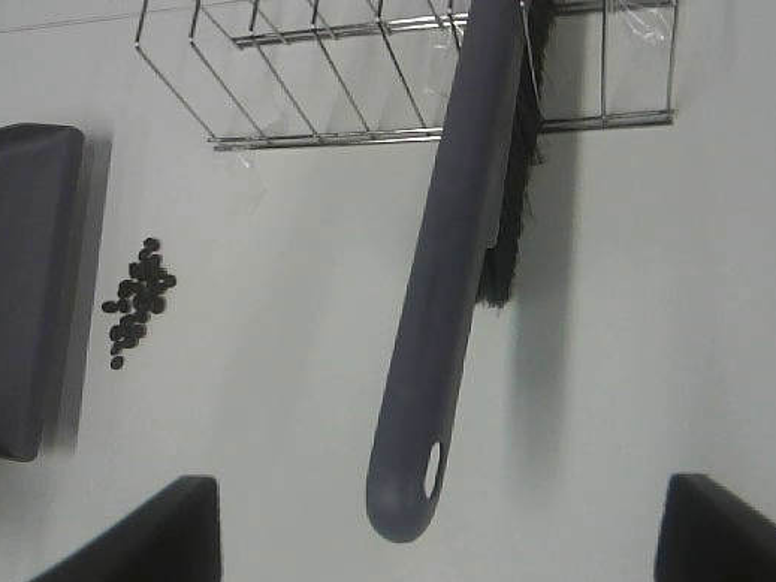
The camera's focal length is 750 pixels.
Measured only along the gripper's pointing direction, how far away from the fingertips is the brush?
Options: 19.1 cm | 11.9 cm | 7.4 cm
19.1 cm
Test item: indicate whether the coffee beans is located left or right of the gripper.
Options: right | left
left
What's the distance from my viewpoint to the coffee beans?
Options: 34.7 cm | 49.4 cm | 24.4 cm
49.4 cm
